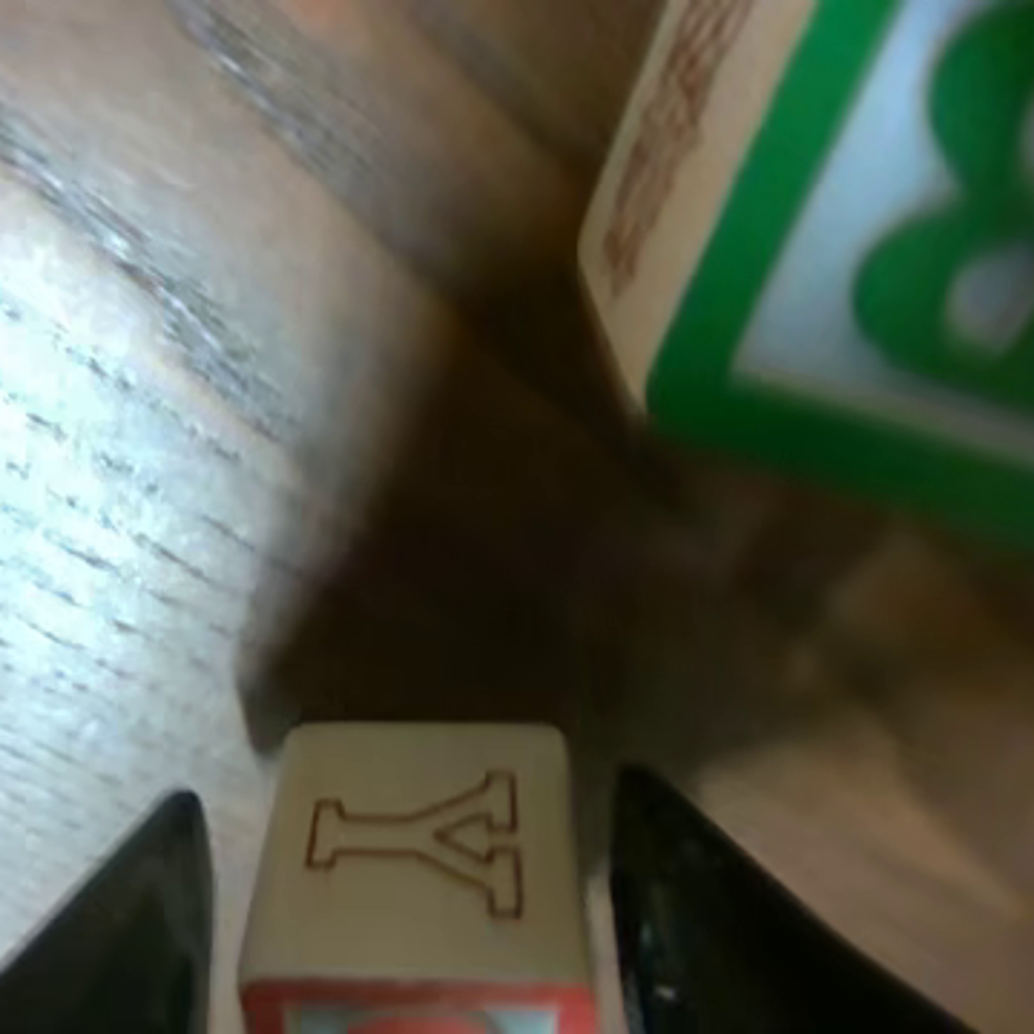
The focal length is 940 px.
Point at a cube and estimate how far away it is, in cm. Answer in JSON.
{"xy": [415, 923], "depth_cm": 7.8}
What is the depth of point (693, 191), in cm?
4.7
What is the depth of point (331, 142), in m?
0.072
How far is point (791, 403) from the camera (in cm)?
4.8
